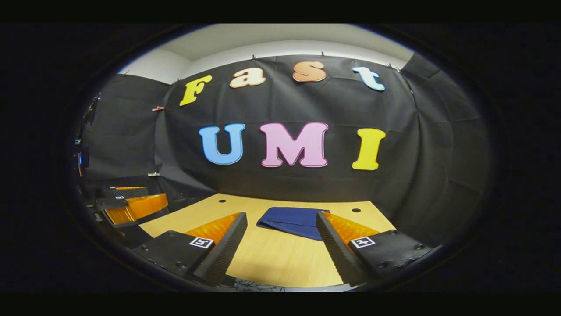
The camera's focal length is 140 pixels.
1. between pixel column 298, row 125 and pixel column 189, row 192 which is further from camera
pixel column 189, row 192
2. How far back from the lens is pixel column 363, row 95? (in m) Just the number.
0.589
3. Is pixel column 197, row 195 less than 1.9 meters away from where the picture was taken?
yes
4. Please report the distance between the lens and pixel column 249, row 70. (in m) Just the number.
0.646
5. camera to pixel column 237, row 153 distance pls
(in m) Just the number.
0.785
